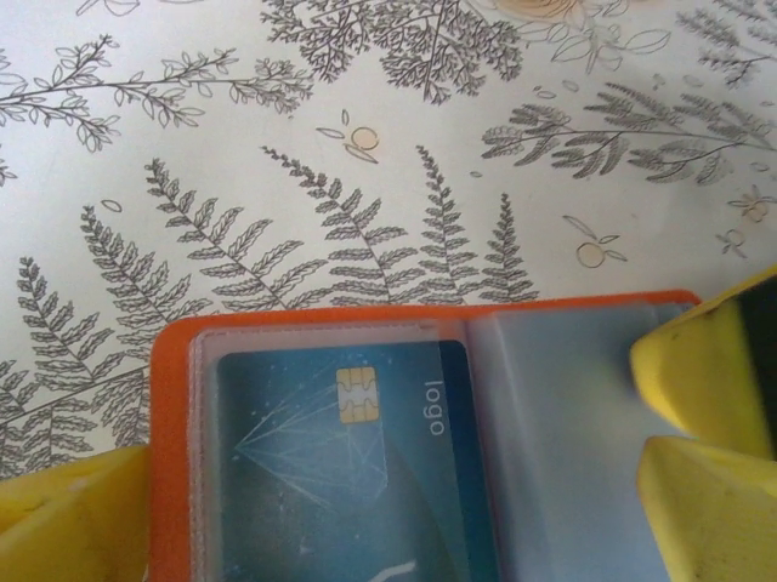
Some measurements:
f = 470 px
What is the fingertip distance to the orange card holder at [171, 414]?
about 45 mm

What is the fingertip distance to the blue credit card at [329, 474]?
about 14 mm

